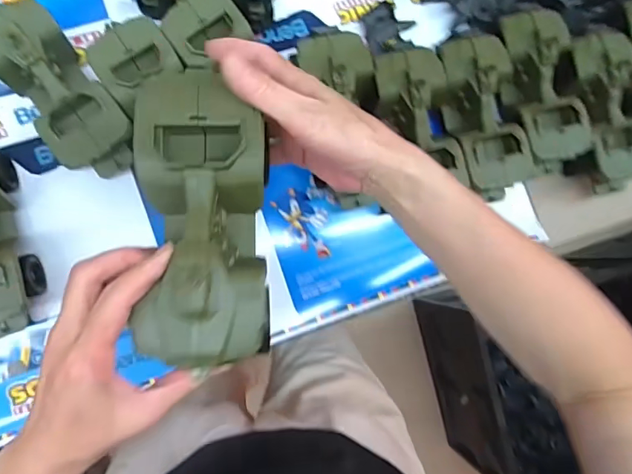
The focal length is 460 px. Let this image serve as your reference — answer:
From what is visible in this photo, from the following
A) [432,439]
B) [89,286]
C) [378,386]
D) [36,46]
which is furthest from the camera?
[432,439]

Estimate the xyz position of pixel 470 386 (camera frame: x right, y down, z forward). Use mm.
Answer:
(350, 341, 1072)

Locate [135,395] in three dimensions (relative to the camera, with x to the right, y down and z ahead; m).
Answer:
(-0.105, 0.092, 0.264)

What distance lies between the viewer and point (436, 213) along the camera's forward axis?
0.979 feet

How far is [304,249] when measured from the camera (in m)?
0.543

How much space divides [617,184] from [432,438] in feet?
3.039

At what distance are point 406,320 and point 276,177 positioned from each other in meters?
0.862

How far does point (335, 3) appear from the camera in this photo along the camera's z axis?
1.876 feet

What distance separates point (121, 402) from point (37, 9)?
1.350 ft

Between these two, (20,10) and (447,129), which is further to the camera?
(447,129)

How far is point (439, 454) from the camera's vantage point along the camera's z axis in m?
1.250

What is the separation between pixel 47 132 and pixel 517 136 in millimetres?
494

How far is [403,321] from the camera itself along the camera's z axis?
1.290 meters

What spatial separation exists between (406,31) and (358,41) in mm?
103

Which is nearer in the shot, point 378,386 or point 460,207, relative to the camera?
point 460,207

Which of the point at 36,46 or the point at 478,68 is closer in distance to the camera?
the point at 36,46

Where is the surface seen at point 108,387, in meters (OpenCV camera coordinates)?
(-0.115, 0.083, 0.249)

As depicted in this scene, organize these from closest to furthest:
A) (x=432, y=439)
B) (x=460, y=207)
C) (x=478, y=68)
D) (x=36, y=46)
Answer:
(x=460, y=207)
(x=36, y=46)
(x=478, y=68)
(x=432, y=439)

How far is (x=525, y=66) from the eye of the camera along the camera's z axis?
545 millimetres

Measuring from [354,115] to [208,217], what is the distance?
4.19 inches

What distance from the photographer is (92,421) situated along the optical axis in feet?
0.809

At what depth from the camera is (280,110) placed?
10.64 inches

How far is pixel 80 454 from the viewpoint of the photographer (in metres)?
0.248
